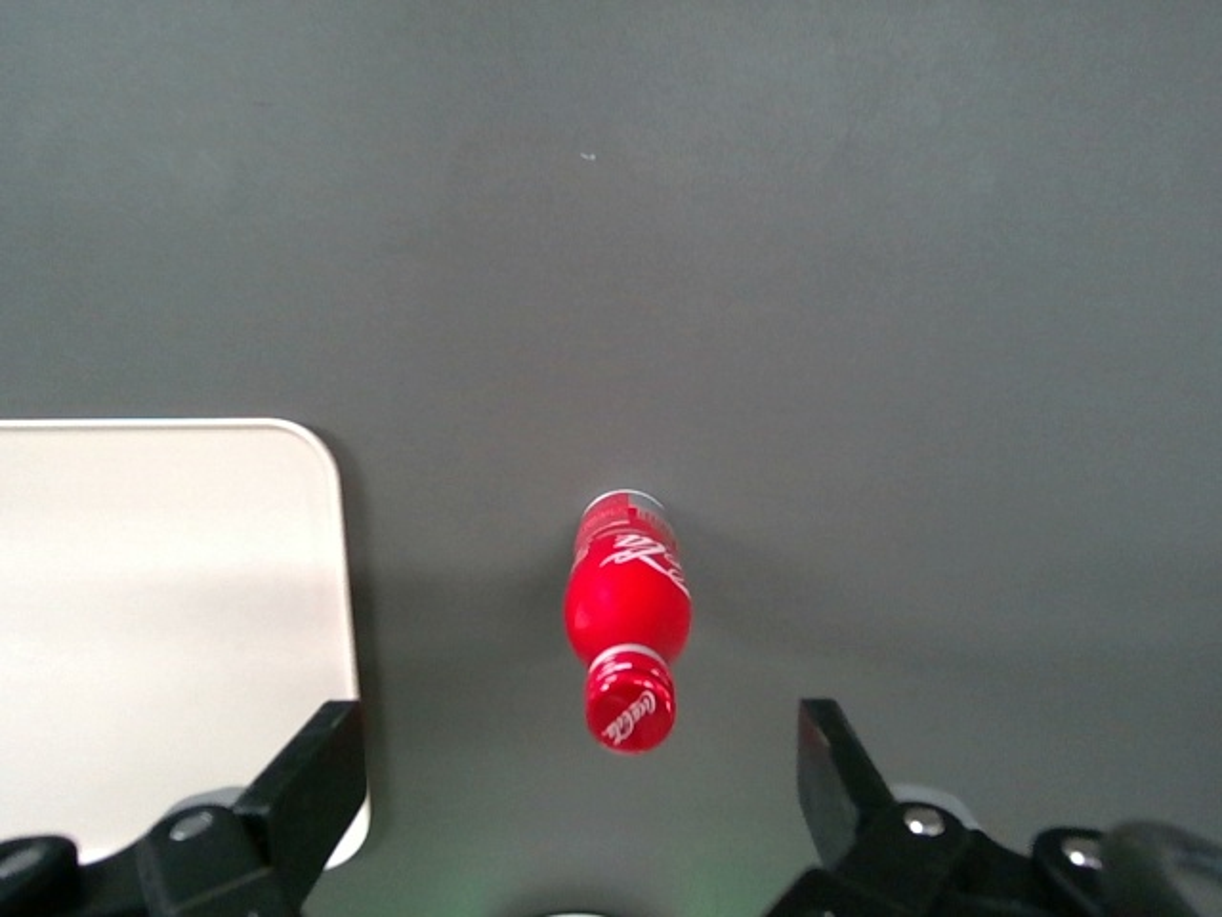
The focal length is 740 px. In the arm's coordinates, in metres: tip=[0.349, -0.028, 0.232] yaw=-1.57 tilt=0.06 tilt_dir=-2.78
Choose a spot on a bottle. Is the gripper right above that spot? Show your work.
Bottle: at (625, 600)
Spot straight below the gripper: (594, 476)
Offset right in the picture ≈ 0.013 m
Offset up in the picture ≈ -0.018 m
Picture right, in the arm's axes = (cos(yaw), sin(yaw)) = (cos(-1.57), sin(-1.57)) = (0.001, -1.000)
Picture up, in the arm's axes = (-sin(yaw), cos(yaw)) = (1.000, 0.001)
Move = offset right × picture right + offset up × picture up = 0.013 × (0.001, -1.000) + (-0.018) × (1.000, 0.001) = (-0.018, -0.013) m
New position = tip + move = (0.349, -0.028) + (-0.018, -0.013) = (0.331, -0.041) m
Distance to move = √((-0.018)² + (-0.013)²) = 0.022 m
Lined up (within 0.02 m)? 0.022 ≥ 0.02, so no
